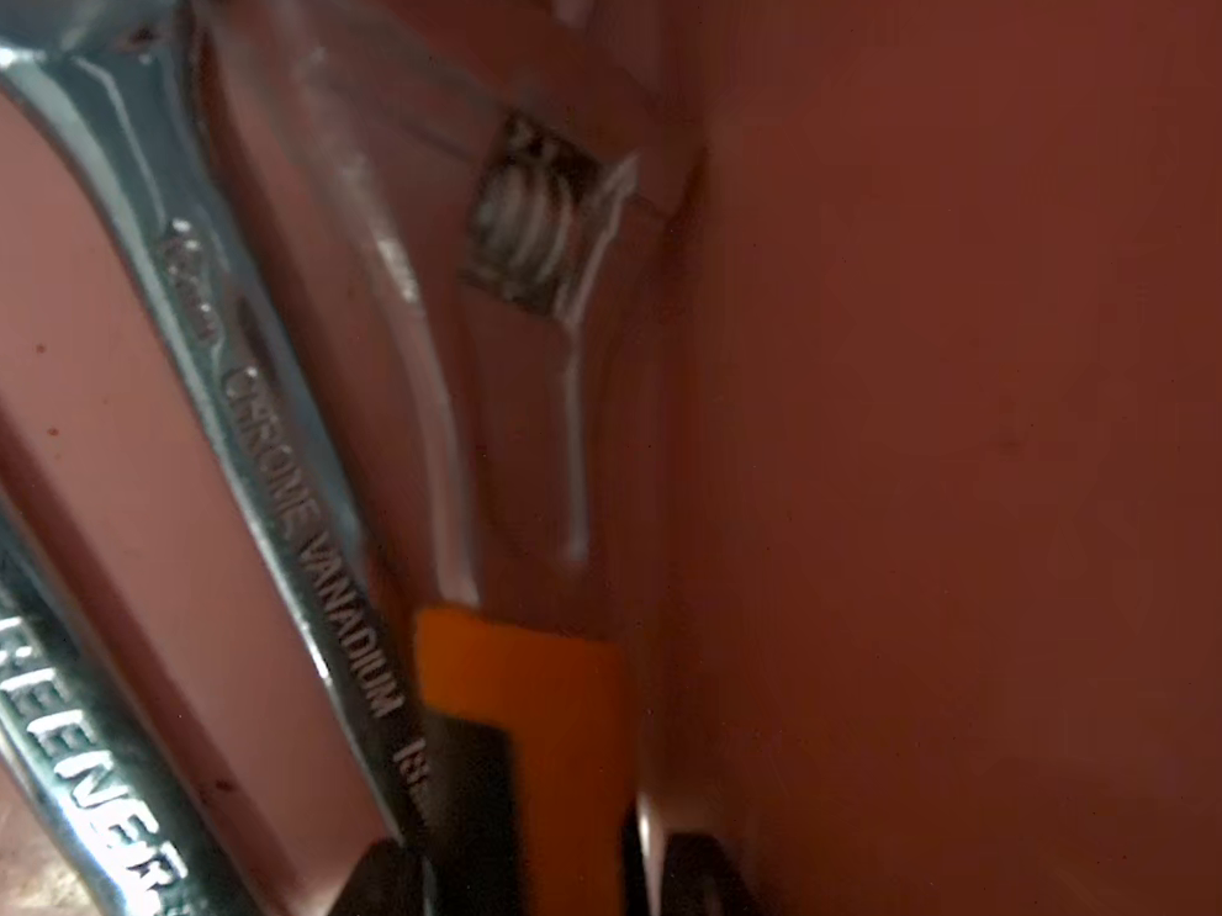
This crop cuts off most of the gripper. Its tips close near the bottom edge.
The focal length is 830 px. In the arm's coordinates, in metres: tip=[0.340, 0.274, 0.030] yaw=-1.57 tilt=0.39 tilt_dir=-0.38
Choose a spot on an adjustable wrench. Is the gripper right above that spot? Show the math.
Adjustable wrench: pixel (523, 718)
Going straight down, the gripper lands at: (535, 892)
Gap right in the image ≈ -0.004 m
Gap up in the image ≈ 0.026 m
Image right, in the arm's axes = (cos(yaw), sin(yaw)) = (cos(-1.57), sin(-1.57)) = (0.001, -1.000)
Image up, in the arm's axes = (-sin(yaw), cos(yaw)) = (1.000, 0.001)
Move = gap right · image right + gap up · image up = -0.004 · (0.001, -1.000) + 0.026 · (1.000, 0.001) = (0.026, 0.004) m
New position = tip + move = (0.340, 0.274) + (0.026, 0.004) = (0.366, 0.278) m
Length of the move = √(0.026² + 0.004²) = 0.026 m
Lined up (within 0.02 m)? 0.026 ≥ 0.02, so no
